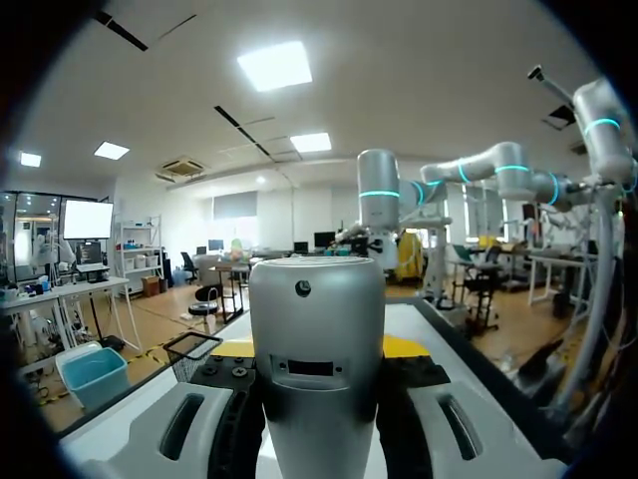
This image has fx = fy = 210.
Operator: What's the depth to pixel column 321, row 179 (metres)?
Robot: 4.930 m.
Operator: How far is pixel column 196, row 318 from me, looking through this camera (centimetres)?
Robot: 244.0 cm.
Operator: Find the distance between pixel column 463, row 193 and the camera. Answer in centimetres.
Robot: 419.3 cm.
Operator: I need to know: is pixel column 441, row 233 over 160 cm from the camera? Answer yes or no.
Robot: Yes.
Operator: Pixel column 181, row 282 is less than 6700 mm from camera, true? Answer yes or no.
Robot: Yes.
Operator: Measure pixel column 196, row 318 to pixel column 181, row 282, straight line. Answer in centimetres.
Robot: 261.7 cm.
